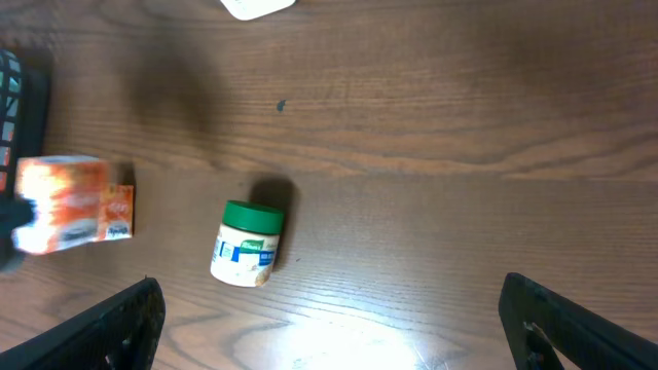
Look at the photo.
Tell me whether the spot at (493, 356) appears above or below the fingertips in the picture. Below.
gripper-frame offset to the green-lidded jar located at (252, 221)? Left 7.8 cm, down 11.0 cm, forward 22.8 cm.
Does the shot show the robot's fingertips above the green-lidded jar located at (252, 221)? No.
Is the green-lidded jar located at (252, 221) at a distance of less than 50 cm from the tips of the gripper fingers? Yes.
